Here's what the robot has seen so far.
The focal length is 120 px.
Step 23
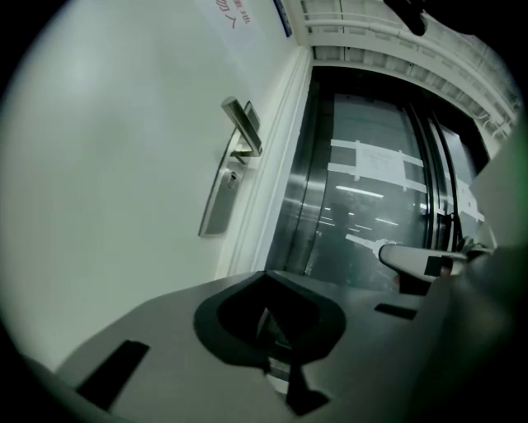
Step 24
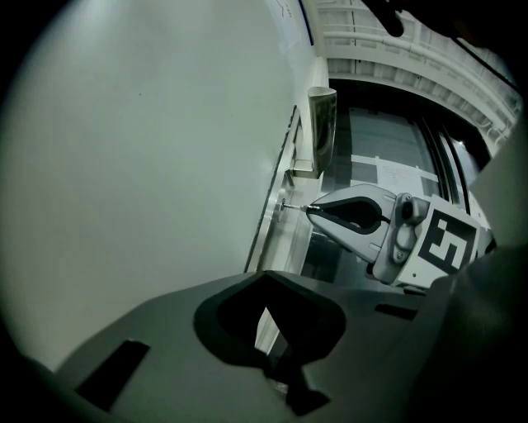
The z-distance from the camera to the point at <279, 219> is 18.6 cm.
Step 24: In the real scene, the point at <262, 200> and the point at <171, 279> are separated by 12.5 cm, point to point.
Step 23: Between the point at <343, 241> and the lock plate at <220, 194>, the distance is 60.5 cm.
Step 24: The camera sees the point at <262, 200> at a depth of 15.8 cm.
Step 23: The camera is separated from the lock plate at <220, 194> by 24.1 cm.
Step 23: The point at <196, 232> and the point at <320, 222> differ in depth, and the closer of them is the point at <196, 232>.
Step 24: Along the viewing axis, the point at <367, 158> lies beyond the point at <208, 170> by 50.7 cm.
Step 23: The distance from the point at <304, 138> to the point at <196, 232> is 72.2 cm.
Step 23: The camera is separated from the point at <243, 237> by 31.0 cm.
